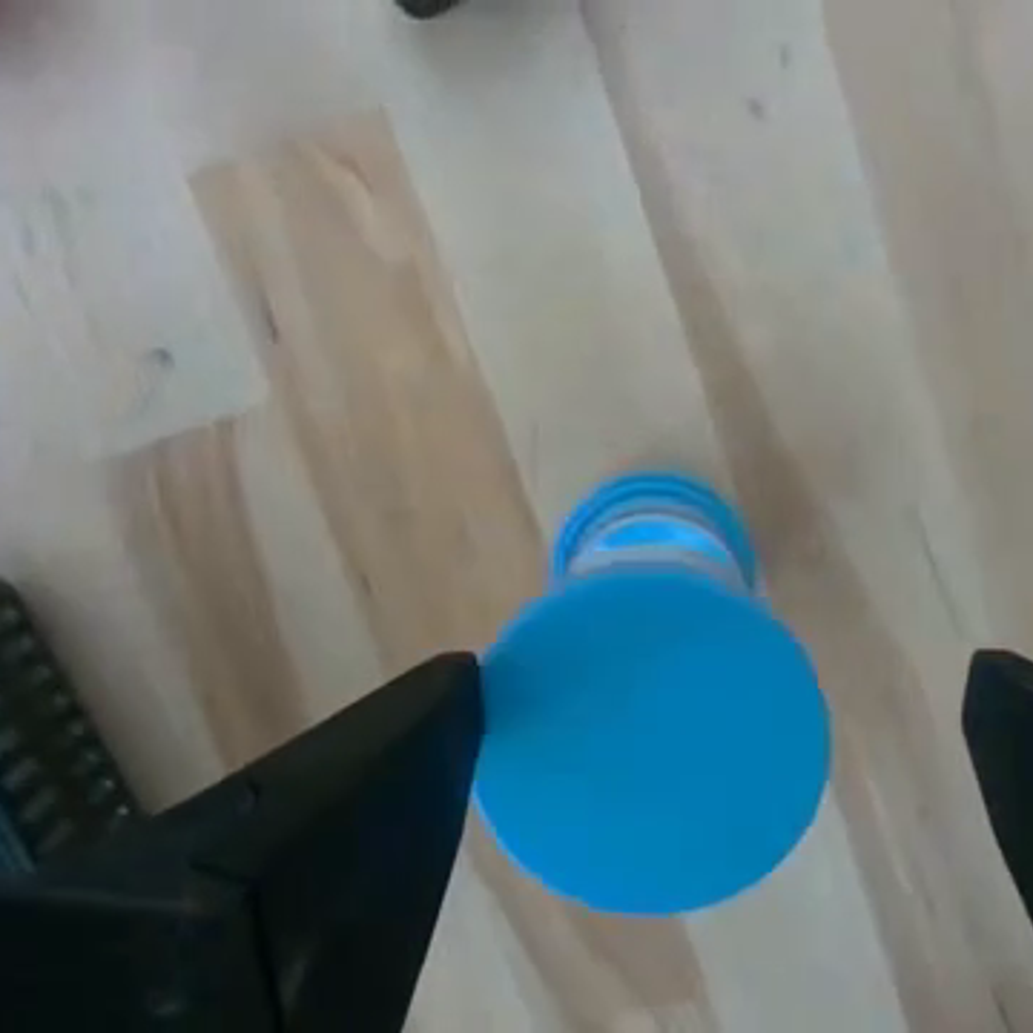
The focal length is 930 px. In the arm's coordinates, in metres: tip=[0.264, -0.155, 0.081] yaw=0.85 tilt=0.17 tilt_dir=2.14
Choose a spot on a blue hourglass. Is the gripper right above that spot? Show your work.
Blue hourglass: pixel (655, 690)
Spot straight below the gripper: (728, 686)
Gap right in the image ≈ -0.009 m
Gap up in the image ≈ 0.001 m
Image right, in the arm's axes = (cos(yaw), sin(yaw)) = (cos(0.85), sin(0.85)) = (0.660, 0.751)
Image up, in the arm's axes = (-sin(yaw), cos(yaw)) = (-0.751, 0.660)
Move = gap right × image right + gap up × image up = -0.009 × (0.660, 0.751) + 0.001 × (-0.751, 0.660) = (-0.007, -0.006) m
New position = tip + move = (0.264, -0.155) + (-0.007, -0.006) = (0.257, -0.161) m
Length of the move = √((-0.007)² + (-0.006)²) = 0.009 m
Lined up (within 0.02 m)? 0.009 < 0.02, so yes
